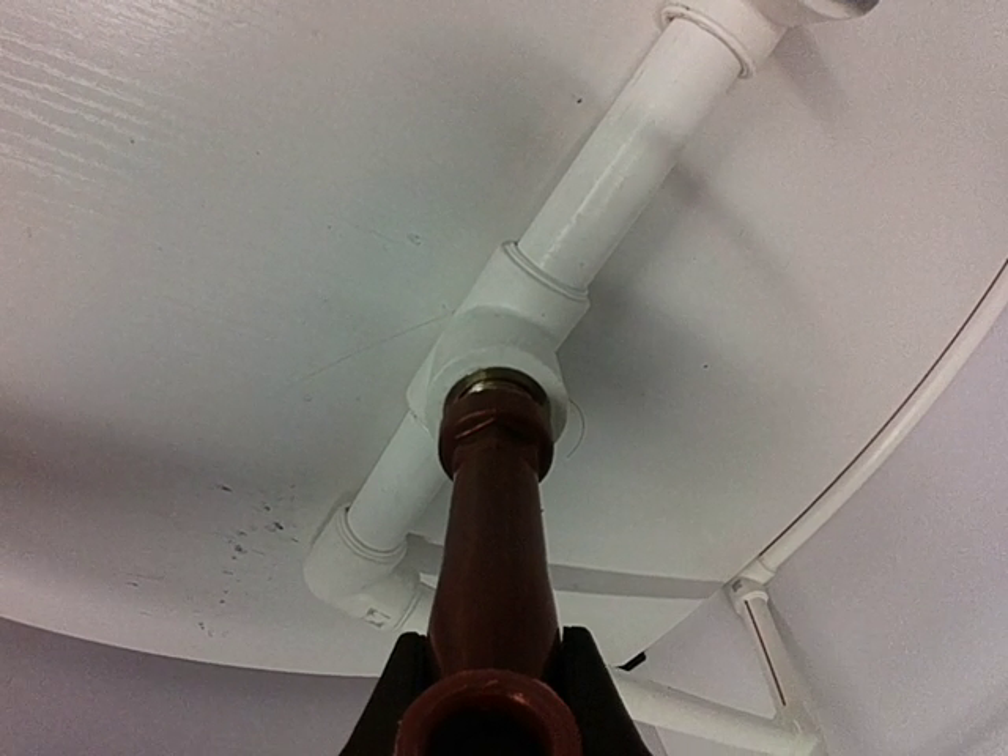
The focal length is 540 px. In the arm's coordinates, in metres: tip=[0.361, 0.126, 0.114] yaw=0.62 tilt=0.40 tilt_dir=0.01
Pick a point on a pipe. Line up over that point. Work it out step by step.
Pipe: pixel (663, 707)
Spot straight below the gripper: (384, 323)
Offset right in the picture ≈ 0.097 m
Offset up in the picture ≈ -0.192 m
Picture right, in the arm's axes = (cos(yaw), sin(yaw)) = (cos(0.62), sin(0.62)) = (0.814, 0.581)
Picture up, in the arm's axes = (-sin(yaw), cos(yaw)) = (-0.581, 0.814)
Move = offset right × picture right + offset up × picture up = 0.097 × (0.814, 0.581) + (-0.192) × (-0.581, 0.814) = (0.191, -0.100) m
Goal = tip + move = (0.361, 0.126) + (0.191, -0.100) = (0.552, 0.026) m
Length of the move = √(0.191² + (-0.100)²) = 0.216 m
Lined up already (within 0.02 m)? 0.216 ≥ 0.02, so no
